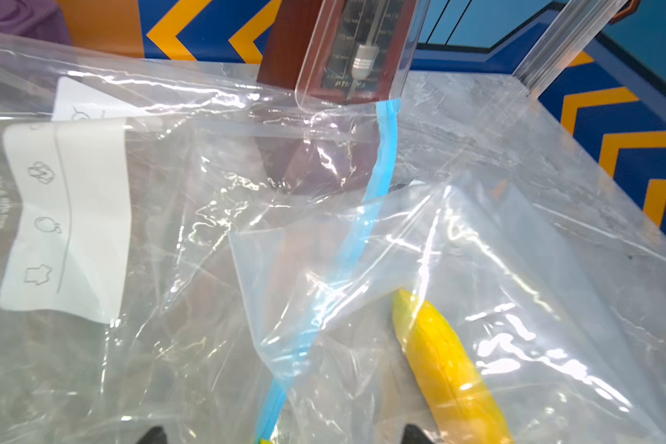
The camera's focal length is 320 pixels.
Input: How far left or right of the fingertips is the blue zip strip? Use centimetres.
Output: Left 0.7 centimeters.
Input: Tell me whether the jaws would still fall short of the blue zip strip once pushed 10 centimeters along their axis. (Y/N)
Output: N.
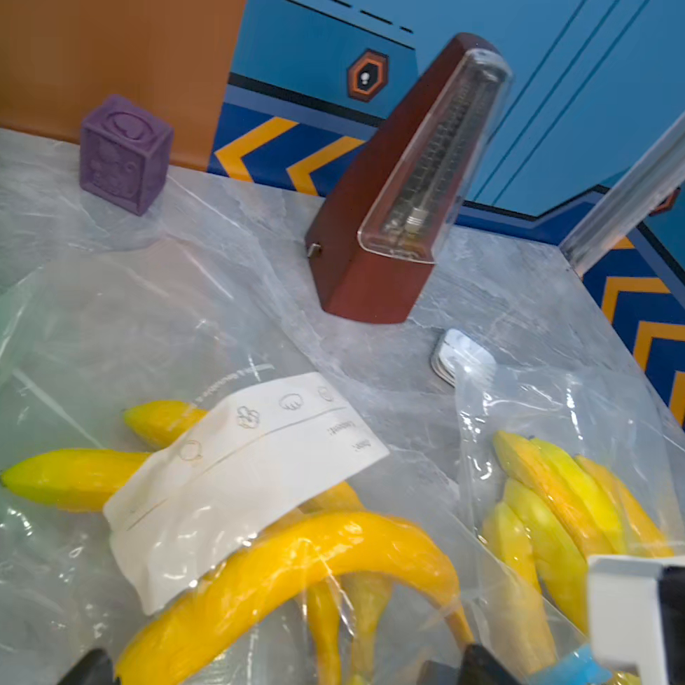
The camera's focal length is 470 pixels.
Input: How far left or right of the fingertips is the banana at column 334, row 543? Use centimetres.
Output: Right 2.0 centimeters.
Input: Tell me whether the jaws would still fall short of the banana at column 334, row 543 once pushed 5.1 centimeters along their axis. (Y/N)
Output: Y.
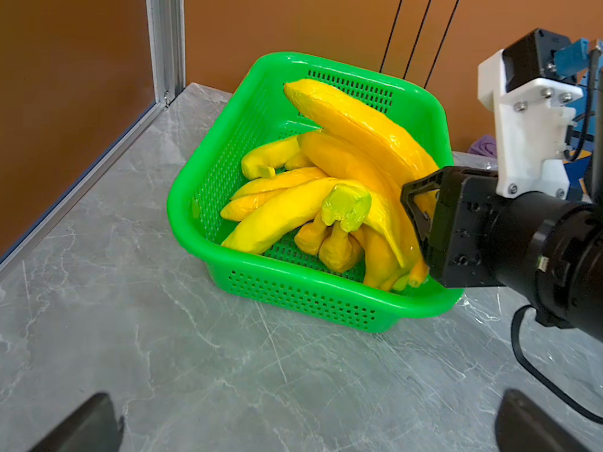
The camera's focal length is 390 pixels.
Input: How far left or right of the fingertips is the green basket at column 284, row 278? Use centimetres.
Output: Left 1.9 centimeters.
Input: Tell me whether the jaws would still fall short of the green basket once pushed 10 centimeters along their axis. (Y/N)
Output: Y.
